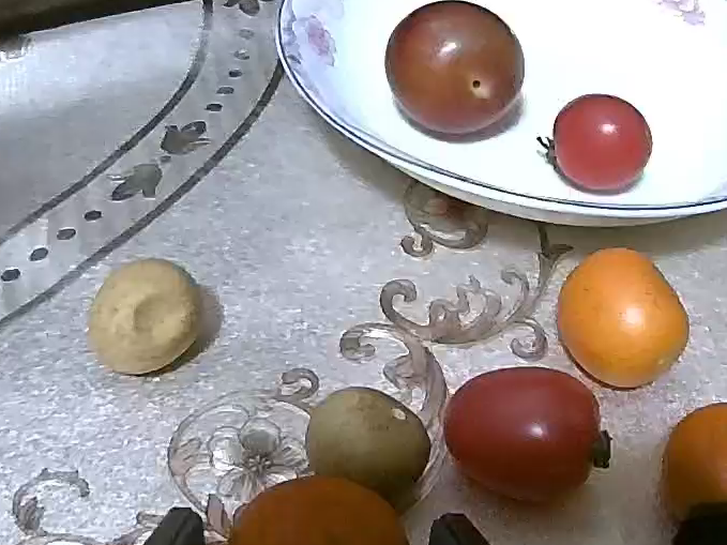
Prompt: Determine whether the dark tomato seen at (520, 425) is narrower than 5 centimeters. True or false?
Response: true

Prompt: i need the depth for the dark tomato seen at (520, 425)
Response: 15.8 centimeters

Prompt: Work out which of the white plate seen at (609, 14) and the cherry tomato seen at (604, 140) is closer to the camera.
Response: the cherry tomato

